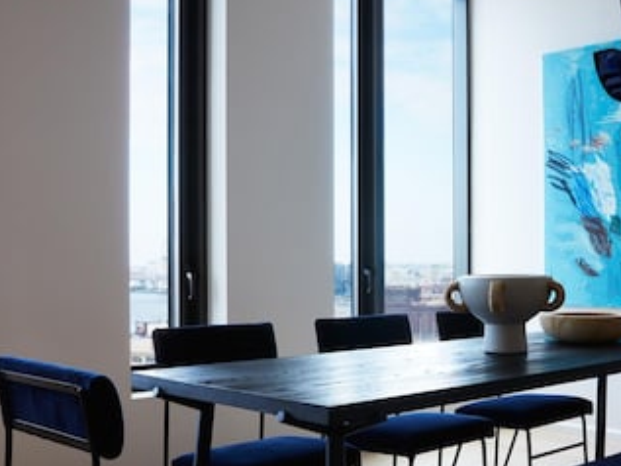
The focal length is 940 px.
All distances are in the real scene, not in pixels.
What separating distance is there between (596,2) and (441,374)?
367 centimetres

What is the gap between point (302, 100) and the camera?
4912 mm

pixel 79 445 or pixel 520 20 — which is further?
pixel 520 20

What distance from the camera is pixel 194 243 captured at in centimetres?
464

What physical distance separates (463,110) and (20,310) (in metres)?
3.27

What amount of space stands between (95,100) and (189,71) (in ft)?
2.15

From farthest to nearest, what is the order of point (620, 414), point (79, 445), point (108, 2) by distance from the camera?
1. point (620, 414)
2. point (108, 2)
3. point (79, 445)

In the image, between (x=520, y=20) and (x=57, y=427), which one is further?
(x=520, y=20)

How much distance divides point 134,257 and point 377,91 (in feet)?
6.08

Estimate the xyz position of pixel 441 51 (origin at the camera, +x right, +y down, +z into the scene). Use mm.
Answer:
(847, -1169, 6041)

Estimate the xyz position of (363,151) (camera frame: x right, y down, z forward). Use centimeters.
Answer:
(31, -47, 544)

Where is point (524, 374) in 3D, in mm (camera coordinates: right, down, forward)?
(548, 365, 2390)

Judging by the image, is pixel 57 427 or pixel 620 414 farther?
pixel 620 414

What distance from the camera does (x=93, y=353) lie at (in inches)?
162

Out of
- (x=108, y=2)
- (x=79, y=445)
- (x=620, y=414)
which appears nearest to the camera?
(x=79, y=445)

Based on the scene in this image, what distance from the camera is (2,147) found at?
151 inches

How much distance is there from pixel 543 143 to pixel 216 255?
2.22 m

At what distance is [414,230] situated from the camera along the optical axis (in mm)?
5783

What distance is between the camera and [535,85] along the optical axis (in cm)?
570

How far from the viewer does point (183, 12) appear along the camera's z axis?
4.63m

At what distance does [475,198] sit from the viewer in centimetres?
607

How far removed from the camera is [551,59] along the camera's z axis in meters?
5.57

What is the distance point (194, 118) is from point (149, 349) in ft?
3.71
